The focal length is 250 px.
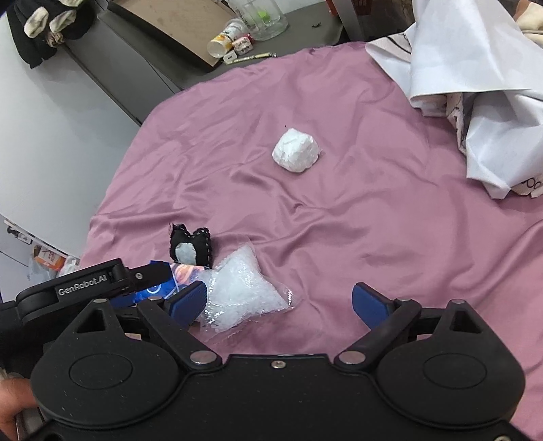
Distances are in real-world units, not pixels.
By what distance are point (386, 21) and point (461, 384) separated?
79.1 centimetres

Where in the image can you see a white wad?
(296, 151)

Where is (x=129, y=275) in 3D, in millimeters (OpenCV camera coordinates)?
(-96, 33, 142)

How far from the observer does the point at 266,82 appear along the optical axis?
36.4 centimetres

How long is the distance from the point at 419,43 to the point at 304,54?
0.211 metres

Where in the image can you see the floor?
(34,135)

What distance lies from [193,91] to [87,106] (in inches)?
45.70

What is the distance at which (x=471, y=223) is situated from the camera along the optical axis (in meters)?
0.158

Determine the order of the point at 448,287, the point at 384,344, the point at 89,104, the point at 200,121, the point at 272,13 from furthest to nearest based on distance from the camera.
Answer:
the point at 89,104 > the point at 272,13 > the point at 200,121 > the point at 448,287 > the point at 384,344

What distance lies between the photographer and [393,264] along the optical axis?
169mm

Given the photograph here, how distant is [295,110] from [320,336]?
26.1 cm

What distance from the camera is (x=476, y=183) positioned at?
16.7 centimetres

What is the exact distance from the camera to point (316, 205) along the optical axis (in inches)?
8.94

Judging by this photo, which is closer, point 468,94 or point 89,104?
point 468,94

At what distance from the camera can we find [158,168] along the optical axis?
388 mm

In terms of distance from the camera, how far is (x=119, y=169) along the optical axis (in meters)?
0.473

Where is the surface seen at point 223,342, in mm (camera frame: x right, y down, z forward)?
(-48, 105, 204)

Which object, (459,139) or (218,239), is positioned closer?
(459,139)

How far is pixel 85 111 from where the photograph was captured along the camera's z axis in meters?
1.029
